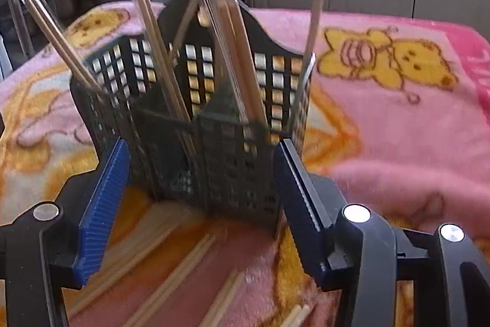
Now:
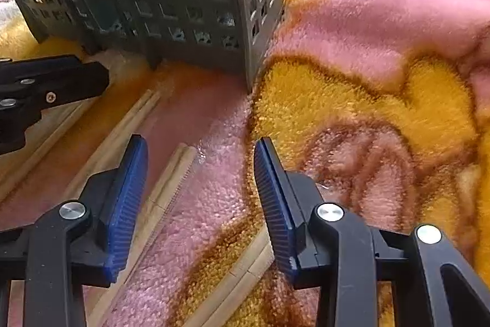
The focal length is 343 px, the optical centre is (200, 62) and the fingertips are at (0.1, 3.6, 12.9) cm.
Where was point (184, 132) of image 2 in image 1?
[234, 263]
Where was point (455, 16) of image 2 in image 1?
[413, 187]
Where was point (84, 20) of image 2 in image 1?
[159, 179]
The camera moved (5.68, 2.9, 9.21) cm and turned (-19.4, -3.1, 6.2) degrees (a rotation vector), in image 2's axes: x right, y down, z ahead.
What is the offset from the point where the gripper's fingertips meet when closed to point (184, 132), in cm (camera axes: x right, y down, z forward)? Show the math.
Match in image 1: (234, 263)
Lens distortion: too large to triangulate
Depth ≈ 16.0 cm
Right of the camera = (x - centre x) × depth / focal length = (184 - 200) × 16.0 / 343 = -0.7 cm
Down from the camera = (y - centre y) × depth / focal length = (132 - 62) × 16.0 / 343 = 3.3 cm
From the fingertips = (right, down, depth) - fingertips = (-0.7, 3.3, 16.0) - (0.1, 3.6, 12.9) = (-0.8, -0.3, 3.1) cm
Would closing now pinch that exact spot? no
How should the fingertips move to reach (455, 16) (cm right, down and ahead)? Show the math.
Match in image 1: (413, 187)
Lens distortion: too large to triangulate
Depth ≈ 15.2 cm
Right of the camera ≈ 14.3 cm
Down from the camera ≈ -2.6 cm
From the fingertips = (right, down, depth) - fingertips = (14.3, -2.6, 15.2) - (0.1, 3.6, 12.9) = (14.2, -6.2, 2.3) cm
Would closing now pinch that exact spot? no
